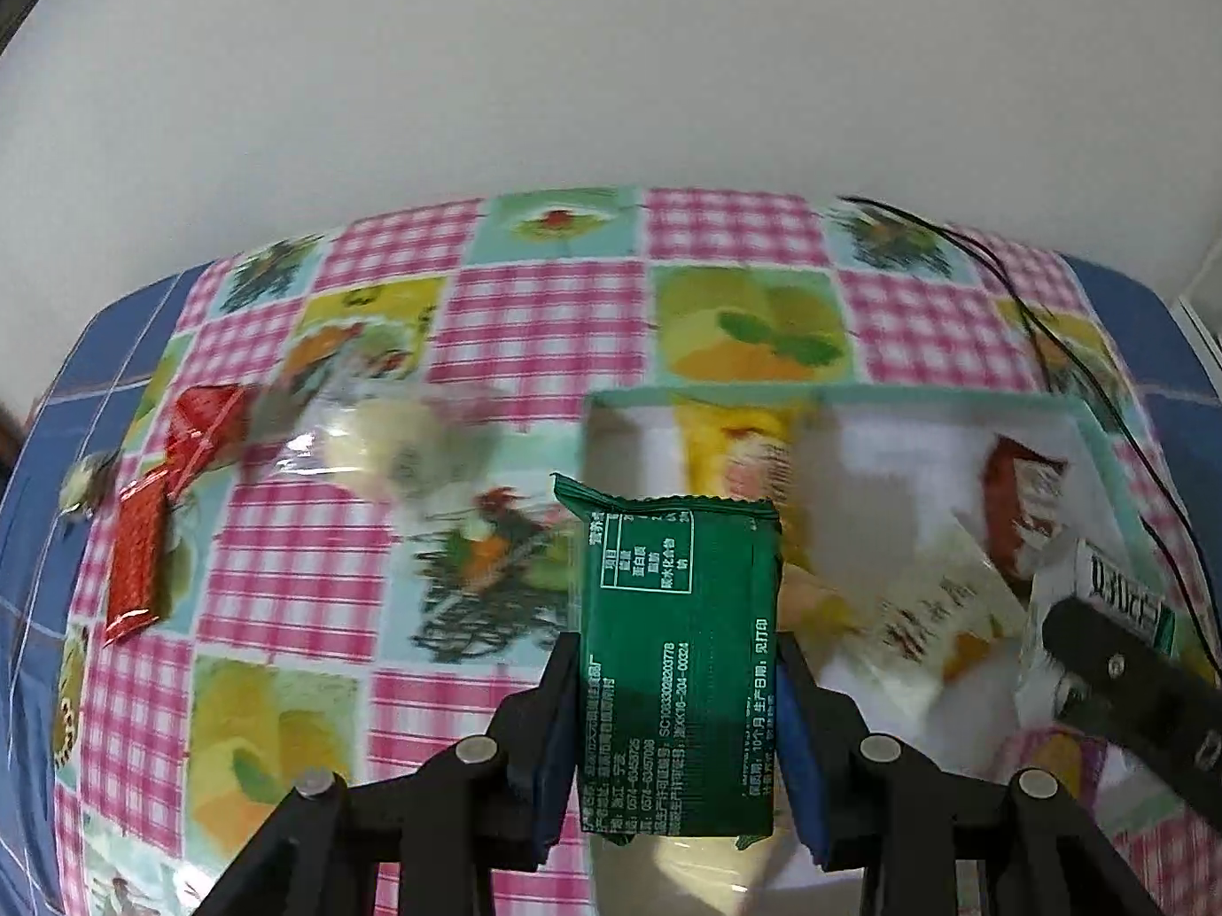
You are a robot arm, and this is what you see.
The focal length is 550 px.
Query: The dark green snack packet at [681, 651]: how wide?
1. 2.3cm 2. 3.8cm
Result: 2. 3.8cm
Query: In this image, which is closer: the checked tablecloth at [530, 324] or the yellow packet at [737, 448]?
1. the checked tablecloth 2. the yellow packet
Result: 2. the yellow packet
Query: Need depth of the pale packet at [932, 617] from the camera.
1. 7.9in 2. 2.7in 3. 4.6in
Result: 1. 7.9in
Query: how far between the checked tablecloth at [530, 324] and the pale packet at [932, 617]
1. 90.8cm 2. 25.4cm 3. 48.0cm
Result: 2. 25.4cm
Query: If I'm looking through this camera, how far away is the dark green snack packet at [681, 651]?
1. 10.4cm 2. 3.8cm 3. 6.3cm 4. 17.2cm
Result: 1. 10.4cm
